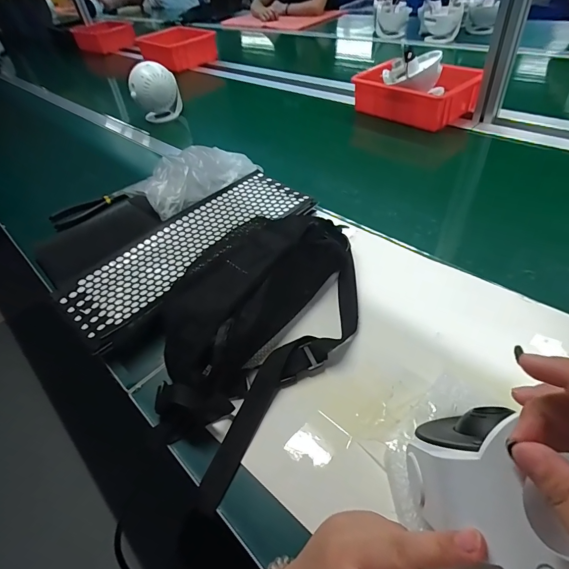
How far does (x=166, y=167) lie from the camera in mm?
581

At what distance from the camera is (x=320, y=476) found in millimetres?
319

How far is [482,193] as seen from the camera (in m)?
0.882

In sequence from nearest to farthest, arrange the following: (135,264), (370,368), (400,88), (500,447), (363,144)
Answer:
(500,447) → (370,368) → (135,264) → (400,88) → (363,144)

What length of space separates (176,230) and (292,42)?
5.434ft

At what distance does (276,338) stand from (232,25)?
1675 mm

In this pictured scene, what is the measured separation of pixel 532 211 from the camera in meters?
0.864

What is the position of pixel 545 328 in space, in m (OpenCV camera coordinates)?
(0.286, 0.048, 0.396)

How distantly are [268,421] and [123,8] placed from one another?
2.644m

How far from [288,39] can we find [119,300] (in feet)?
5.863

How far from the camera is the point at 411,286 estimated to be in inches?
18.06

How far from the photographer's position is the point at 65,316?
17.77 inches

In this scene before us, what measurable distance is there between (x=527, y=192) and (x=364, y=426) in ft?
2.578

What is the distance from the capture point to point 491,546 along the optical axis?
0.582ft

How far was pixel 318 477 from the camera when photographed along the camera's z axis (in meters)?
0.319

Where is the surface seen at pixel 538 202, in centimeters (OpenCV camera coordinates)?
(59.2, -19.1, 84.7)

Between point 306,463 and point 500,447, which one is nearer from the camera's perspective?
point 500,447

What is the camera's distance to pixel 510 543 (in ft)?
0.577

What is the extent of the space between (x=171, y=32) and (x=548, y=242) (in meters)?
1.385

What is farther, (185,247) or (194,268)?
(185,247)

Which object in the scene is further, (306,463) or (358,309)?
(358,309)

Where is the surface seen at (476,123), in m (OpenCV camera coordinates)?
(0.400, -0.334, 0.759)

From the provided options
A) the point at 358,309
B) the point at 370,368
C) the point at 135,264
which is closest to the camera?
the point at 370,368
